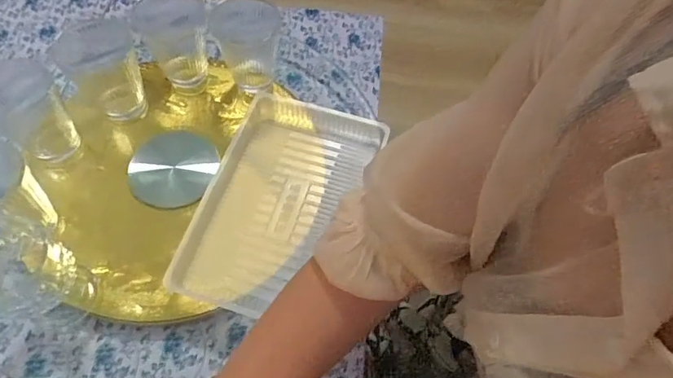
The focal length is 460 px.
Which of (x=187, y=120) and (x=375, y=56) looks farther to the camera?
(x=375, y=56)

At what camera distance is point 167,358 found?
432 mm

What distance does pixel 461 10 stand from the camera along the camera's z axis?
5.516 feet

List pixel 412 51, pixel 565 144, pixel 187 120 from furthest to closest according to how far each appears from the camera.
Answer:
1. pixel 412 51
2. pixel 187 120
3. pixel 565 144

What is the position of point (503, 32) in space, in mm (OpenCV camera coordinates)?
(595, -554, 1637)

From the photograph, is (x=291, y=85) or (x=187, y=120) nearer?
(x=187, y=120)

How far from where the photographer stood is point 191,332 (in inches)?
17.49

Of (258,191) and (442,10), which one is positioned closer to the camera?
(258,191)

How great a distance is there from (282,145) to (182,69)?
0.559 feet

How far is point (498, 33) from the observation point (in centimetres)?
163.1

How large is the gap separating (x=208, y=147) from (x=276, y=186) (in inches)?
4.12

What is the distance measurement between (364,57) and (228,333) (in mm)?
406

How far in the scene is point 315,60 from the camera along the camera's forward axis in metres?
0.623

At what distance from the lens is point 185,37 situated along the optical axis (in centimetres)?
66.5

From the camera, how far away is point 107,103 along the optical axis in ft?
1.834

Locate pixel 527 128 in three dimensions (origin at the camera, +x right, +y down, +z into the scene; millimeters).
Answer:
(96, -30, 231)

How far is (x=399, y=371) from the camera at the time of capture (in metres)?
0.432

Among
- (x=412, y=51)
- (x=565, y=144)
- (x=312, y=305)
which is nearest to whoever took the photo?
(x=565, y=144)

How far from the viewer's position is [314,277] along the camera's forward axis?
1.044ft

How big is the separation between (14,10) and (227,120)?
1.265 ft

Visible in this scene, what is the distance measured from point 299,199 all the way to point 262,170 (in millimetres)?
53

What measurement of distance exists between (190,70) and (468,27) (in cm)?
134.7

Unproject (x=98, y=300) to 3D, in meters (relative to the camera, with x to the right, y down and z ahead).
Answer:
(-0.222, 0.104, 0.430)
